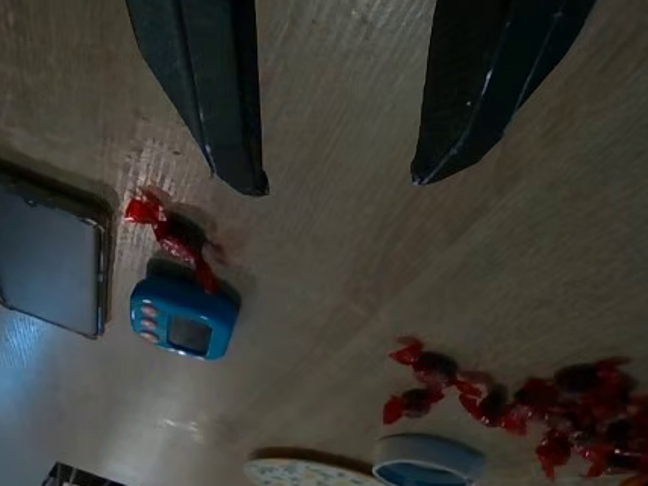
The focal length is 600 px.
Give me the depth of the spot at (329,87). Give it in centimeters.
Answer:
19.7 centimeters
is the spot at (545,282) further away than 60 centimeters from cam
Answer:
no
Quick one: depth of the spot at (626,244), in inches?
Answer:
8.9 inches
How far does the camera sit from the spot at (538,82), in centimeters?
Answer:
7.8 centimeters
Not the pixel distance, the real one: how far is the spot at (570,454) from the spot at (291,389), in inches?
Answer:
7.2 inches
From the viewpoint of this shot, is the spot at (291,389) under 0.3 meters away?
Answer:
no
